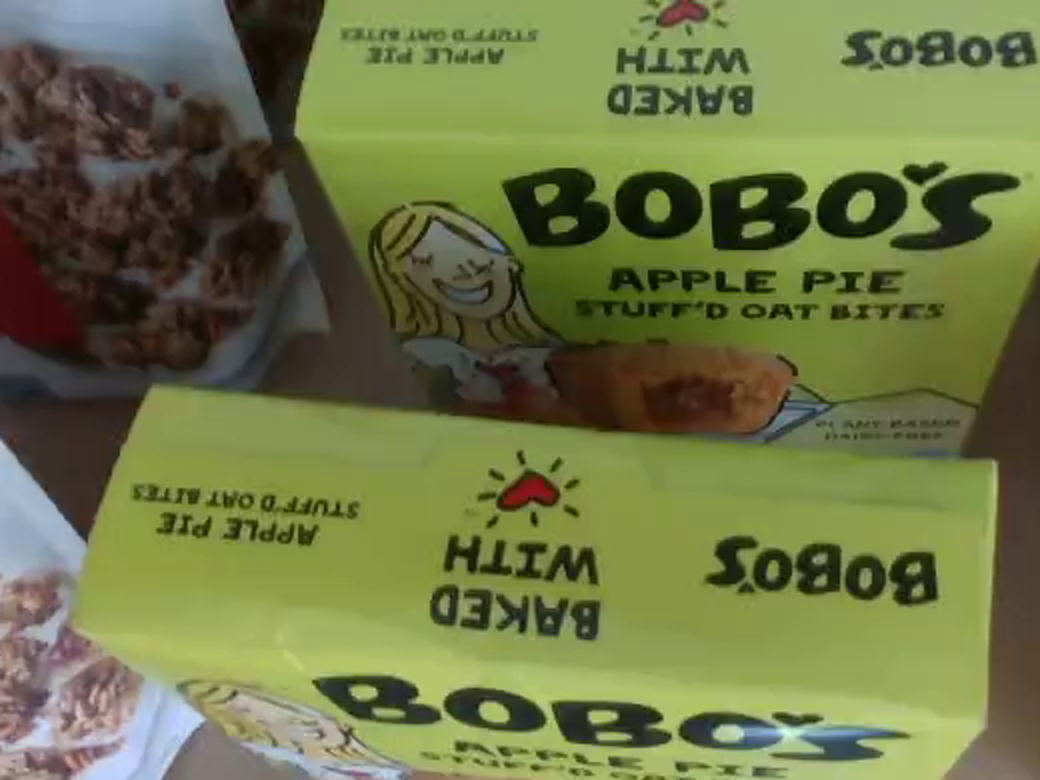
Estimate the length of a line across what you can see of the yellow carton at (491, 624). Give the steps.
Real size ≈ 15.2 cm
Edges: (82, 587), (986, 669)
Apparent size = √((986 - 82)² + (669 - 587)²) = 908 px
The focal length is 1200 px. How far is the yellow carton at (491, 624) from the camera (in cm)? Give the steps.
Depth = focal length × real size / apparent size = 1200 × 15.2 / 908 = 20.1 cm
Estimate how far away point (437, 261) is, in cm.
27.8
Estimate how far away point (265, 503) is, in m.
0.211
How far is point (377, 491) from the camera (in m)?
0.210
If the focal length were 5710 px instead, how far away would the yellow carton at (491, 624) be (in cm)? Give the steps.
Depth = focal length × real size / apparent size = 5710 × 15.2 / 908 = 95.6 cm
